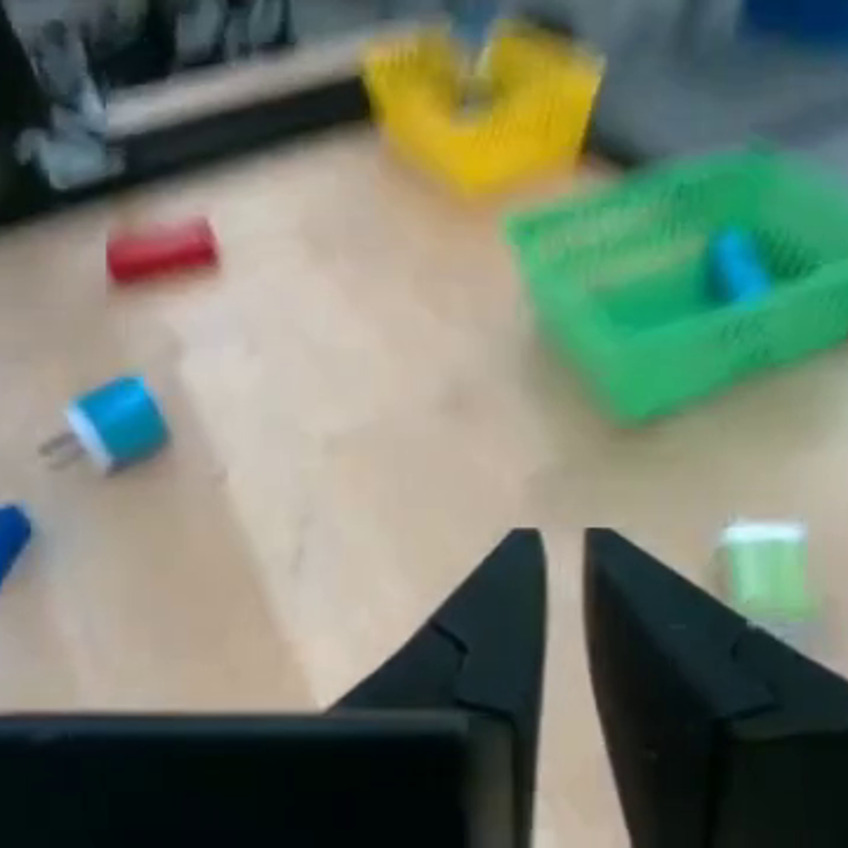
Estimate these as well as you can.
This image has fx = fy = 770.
Should a rope on the blue adapter be pulled rightwards to centre it in the frame?
A. yes
B. no

A.

To make the centring error on the blue adapter worse, should the camera be rotated left or right?
A. left
B. right

B.

